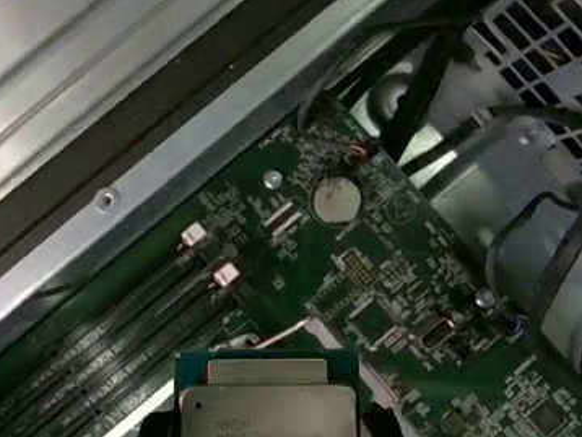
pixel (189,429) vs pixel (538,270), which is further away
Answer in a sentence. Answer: Pixel (538,270) is more distant.
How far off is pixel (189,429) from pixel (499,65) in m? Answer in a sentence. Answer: They're about 0.208 m apart.
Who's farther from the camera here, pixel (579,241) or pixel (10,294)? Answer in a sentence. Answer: Pixel (579,241), it's more distant.
